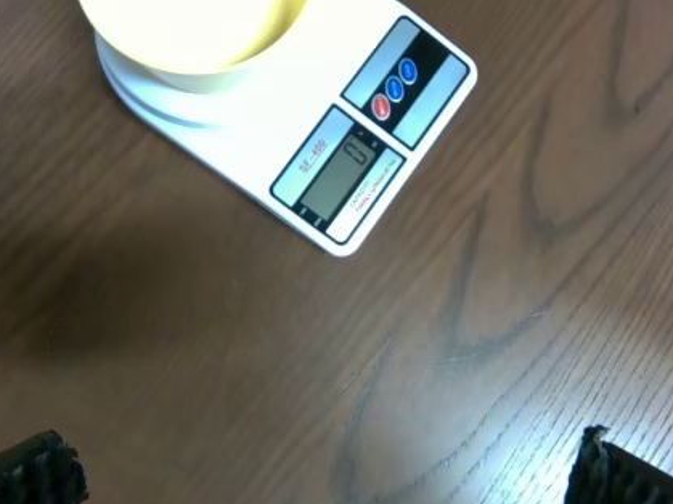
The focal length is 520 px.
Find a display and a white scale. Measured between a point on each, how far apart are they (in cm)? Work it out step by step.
Display: at (333, 183), depth ≈ 30.8 cm
White scale: at (318, 132), depth ≈ 30.9 cm
Offset across the image ≈ 3.2 cm
Depth offset = 30.9 - 30.8 = 0.1 cm
Total distance = √(offset across the image² + depth offset²) = √(3.2² + 0.1²) = 3.2 cm
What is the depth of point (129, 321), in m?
0.31
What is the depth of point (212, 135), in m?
0.30
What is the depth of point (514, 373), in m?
0.32
